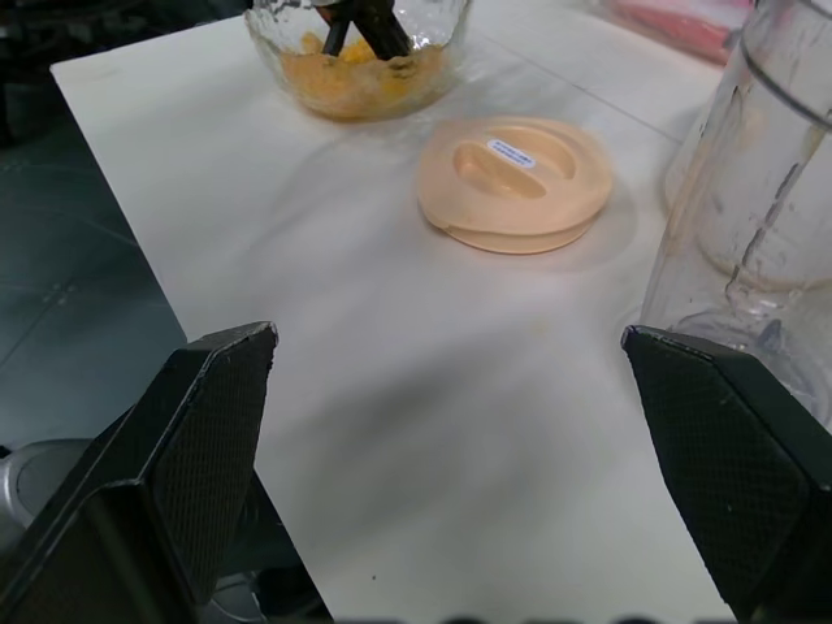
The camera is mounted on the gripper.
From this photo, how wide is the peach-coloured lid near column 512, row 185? 13.0 cm.
